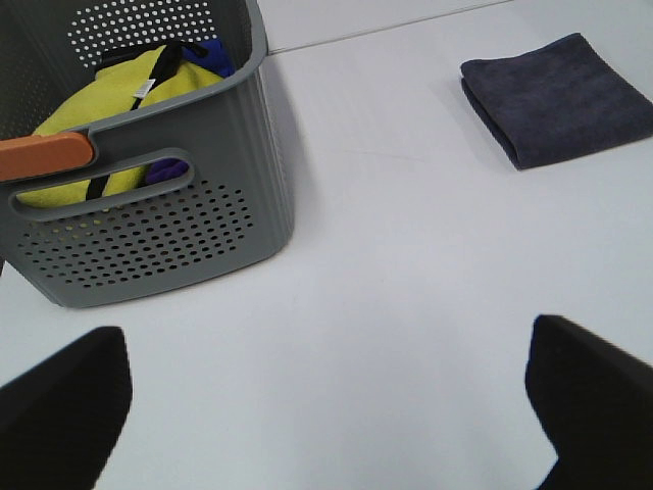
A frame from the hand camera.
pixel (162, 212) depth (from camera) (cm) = 36.1
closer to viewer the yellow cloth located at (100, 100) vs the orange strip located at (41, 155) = orange strip
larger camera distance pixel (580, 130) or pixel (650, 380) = pixel (580, 130)
